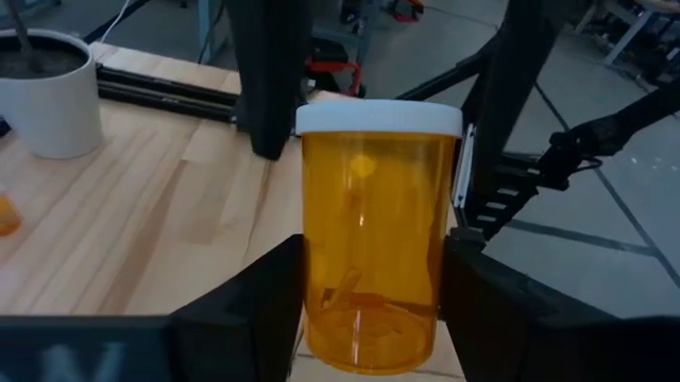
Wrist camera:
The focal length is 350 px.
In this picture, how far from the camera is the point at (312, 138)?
9.0 centimetres

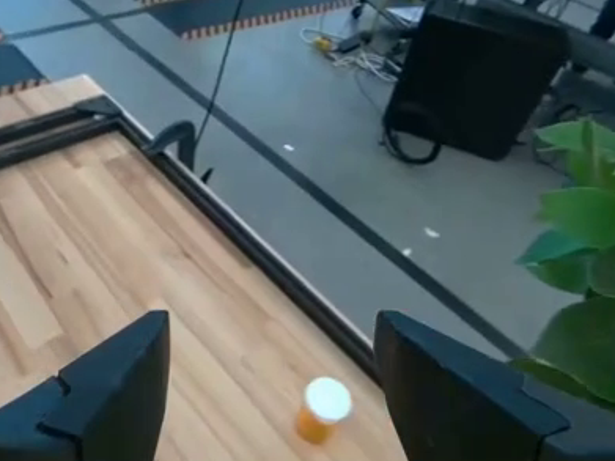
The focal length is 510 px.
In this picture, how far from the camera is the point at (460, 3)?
226.0 centimetres

